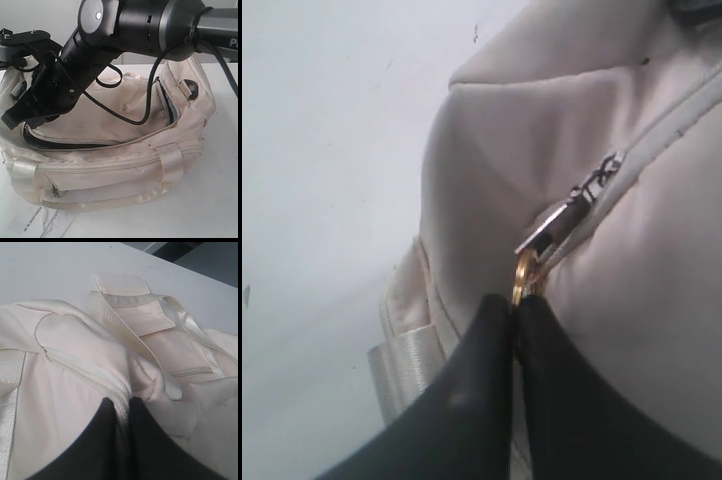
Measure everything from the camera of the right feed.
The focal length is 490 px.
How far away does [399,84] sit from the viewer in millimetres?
336

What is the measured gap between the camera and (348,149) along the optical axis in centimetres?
33.7

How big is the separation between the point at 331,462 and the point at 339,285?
10.3 cm

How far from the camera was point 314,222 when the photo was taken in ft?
1.094

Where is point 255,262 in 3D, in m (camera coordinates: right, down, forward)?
(-0.151, 0.015, 0.339)

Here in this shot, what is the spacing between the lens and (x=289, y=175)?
34.5 centimetres

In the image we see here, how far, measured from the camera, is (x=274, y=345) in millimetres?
325

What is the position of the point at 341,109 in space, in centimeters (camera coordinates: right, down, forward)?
(-9.7, -9.1, 34.4)

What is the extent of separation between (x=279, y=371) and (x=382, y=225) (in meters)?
0.111

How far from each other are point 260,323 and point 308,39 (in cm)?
20.3

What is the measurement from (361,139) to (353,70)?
0.174 ft

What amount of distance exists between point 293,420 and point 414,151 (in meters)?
0.182

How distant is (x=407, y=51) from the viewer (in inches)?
13.37

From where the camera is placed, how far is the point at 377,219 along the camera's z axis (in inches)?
12.69

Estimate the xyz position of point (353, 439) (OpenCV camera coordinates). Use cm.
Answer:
(-7.5, 11.7, 30.0)

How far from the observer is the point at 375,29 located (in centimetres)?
35.0

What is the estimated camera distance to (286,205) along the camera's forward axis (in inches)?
13.43

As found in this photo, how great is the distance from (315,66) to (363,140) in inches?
2.84
